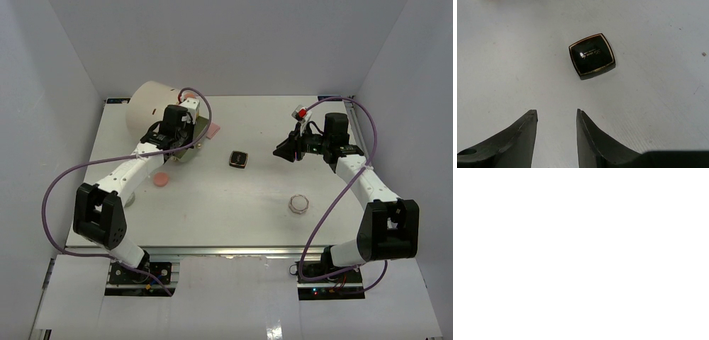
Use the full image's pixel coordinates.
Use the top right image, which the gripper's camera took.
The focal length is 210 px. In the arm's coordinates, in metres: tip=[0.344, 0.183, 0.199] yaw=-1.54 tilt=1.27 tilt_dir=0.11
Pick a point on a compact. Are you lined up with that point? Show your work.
Compact: at (592, 56)
Going straight down, the gripper lands at: (587, 145)
Offset right in the image: about 0.015 m
Offset up in the image: about 0.139 m
Image right, in the arm's axes = (cos(yaw), sin(yaw)) = (cos(-1.54), sin(-1.54)) = (0.031, -1.000)
Image up, in the arm's axes = (-sin(yaw), cos(yaw)) = (1.000, 0.031)
Move = offset right * image right + offset up * image up = 0.015 * (0.031, -1.000) + 0.139 * (1.000, 0.031) = (0.139, -0.011) m
Goal = tip + move = (0.344, 0.183) + (0.139, -0.011) = (0.483, 0.172) m
Distance to move = sqrt(0.139^2 + (-0.011)^2) = 0.139 m
Lined up (within 0.02 m)? 0.139 >= 0.02, so no
